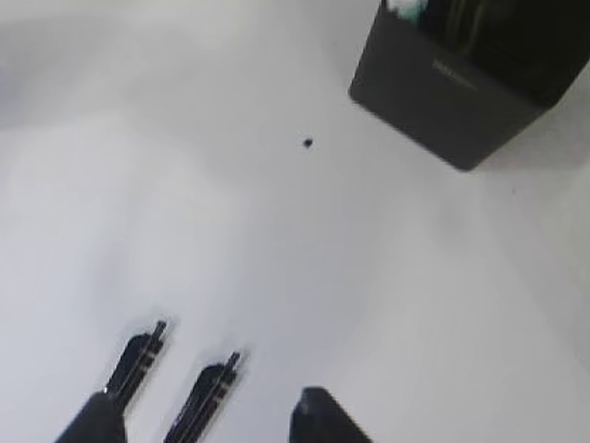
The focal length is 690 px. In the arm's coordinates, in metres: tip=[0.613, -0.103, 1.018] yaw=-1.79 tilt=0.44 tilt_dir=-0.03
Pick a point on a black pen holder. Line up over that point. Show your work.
Black pen holder: pixel (463, 87)
Spot straight below the gripper: (234, 318)
Offset right in the picture ≈ 0.092 m
Offset up in the picture ≈ 0.094 m
Picture right, in the arm's axes = (cos(yaw), sin(yaw)) = (cos(-1.79), sin(-1.79)) = (-0.217, -0.976)
Picture up, in the arm's axes = (-sin(yaw), cos(yaw)) = (0.976, -0.217)
Move = offset right × picture right + offset up × picture up = 0.092 × (-0.217, -0.976) + 0.094 × (0.976, -0.217) = (0.072, -0.110) m
Goal = tip + move = (0.613, -0.103) + (0.072, -0.110) = (0.685, -0.213) m
Distance to move = √(0.072² + (-0.110)²) = 0.131 m
Lined up to begin with (within 0.02 m)? 0.131 ≥ 0.02, so no
